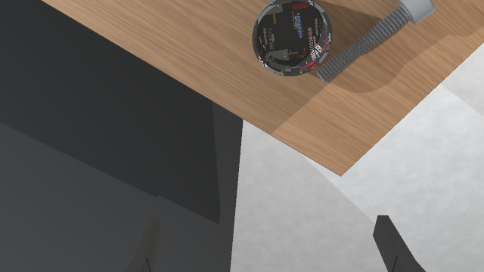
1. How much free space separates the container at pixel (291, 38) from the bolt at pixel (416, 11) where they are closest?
About 0.5 inches.
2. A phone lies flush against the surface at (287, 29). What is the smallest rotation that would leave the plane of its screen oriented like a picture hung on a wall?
About 90 deg.
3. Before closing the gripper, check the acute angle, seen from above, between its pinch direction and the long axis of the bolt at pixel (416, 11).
About 41 deg.
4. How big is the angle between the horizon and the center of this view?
About 58 deg.
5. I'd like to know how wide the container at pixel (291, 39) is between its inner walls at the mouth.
About 2.8 inches.
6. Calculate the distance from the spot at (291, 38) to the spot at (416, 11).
About 4.7 inches.
